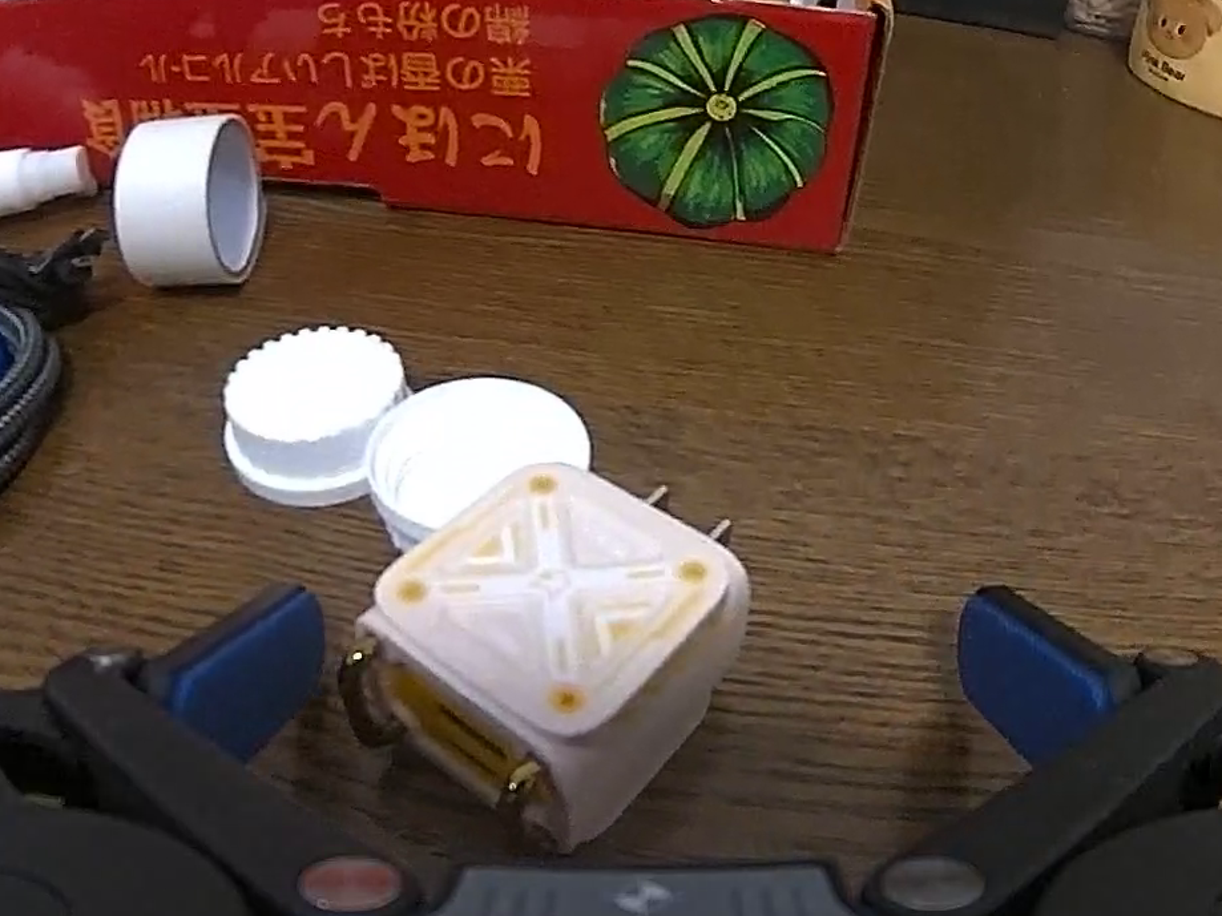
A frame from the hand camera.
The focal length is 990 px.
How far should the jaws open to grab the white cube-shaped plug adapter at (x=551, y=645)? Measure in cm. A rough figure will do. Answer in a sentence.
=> The true width of the white cube-shaped plug adapter at (x=551, y=645) is 5 cm.
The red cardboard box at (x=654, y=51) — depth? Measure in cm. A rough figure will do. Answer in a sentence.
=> In camera coordinates, the red cardboard box at (x=654, y=51) has a depth of 24 cm.
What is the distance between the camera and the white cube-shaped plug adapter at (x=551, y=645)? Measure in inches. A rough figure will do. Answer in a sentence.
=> In this image, the depth of the white cube-shaped plug adapter at (x=551, y=645) is roughly 5 in.
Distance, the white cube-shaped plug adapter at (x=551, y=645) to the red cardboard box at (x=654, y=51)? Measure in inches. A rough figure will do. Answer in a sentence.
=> distance from the white cube-shaped plug adapter at (x=551, y=645) to the red cardboard box at (x=654, y=51) is roughly 6 in
